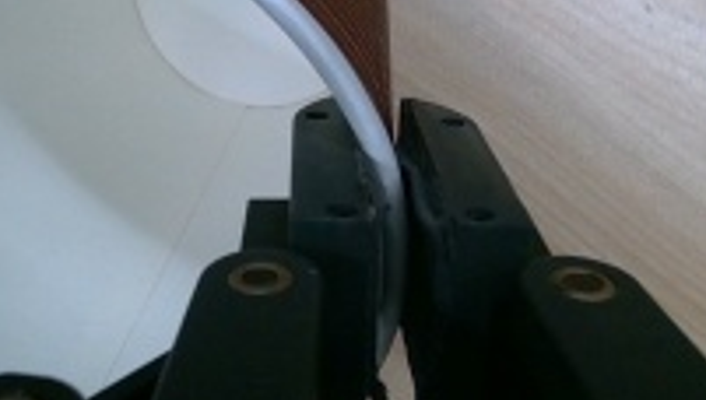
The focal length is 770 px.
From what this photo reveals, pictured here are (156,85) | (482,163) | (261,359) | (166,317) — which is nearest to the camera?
(261,359)

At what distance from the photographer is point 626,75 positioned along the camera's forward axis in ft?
0.68

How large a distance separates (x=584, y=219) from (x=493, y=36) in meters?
0.06

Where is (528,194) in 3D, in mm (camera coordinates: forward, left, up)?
(207, -47, 2)

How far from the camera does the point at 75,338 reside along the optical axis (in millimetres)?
162

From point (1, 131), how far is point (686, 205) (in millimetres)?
172

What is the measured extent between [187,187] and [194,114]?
0.078 feet

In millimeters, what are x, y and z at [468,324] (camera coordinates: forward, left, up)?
(81, -12, -13)

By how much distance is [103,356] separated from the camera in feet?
0.53

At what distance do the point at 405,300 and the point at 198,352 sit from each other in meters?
0.04

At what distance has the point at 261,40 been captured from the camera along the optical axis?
204mm

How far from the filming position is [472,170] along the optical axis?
0.300 ft

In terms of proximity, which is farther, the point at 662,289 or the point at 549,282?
the point at 662,289

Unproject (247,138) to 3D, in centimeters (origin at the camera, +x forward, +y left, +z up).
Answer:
(20.1, 2.8, 1.6)

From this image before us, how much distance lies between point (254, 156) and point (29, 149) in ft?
0.18

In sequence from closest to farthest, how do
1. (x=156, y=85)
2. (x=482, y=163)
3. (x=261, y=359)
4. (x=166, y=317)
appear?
(x=261, y=359)
(x=482, y=163)
(x=166, y=317)
(x=156, y=85)

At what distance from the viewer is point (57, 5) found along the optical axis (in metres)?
0.17

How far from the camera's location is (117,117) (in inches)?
7.35

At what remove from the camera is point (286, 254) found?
0.251ft

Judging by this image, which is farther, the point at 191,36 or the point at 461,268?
the point at 191,36

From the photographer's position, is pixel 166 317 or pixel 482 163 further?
pixel 166 317

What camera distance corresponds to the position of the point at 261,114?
20.7cm

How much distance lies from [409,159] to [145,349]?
0.09m
